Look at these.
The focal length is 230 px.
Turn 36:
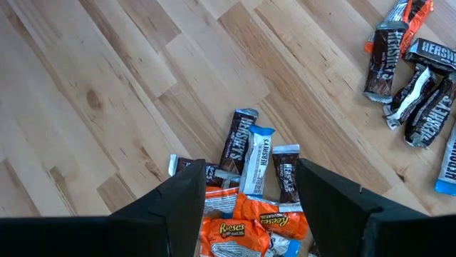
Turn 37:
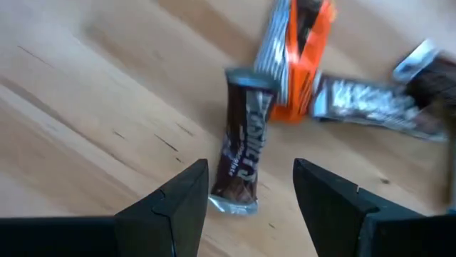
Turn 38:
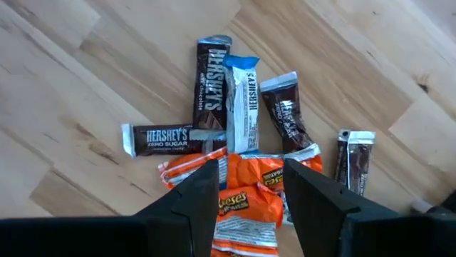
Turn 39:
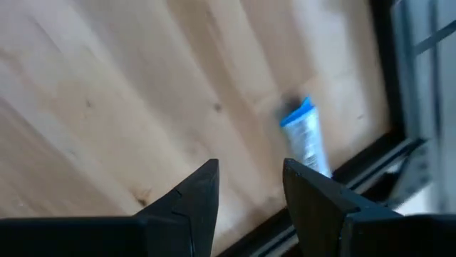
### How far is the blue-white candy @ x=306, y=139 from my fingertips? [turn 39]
about 9.9 cm

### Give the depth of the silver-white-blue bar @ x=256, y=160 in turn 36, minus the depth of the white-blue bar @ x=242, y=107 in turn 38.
7.5 cm

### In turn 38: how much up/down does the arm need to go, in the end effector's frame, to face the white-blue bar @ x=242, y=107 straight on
0.5 cm up

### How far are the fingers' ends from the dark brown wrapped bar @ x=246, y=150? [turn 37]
about 2.1 cm

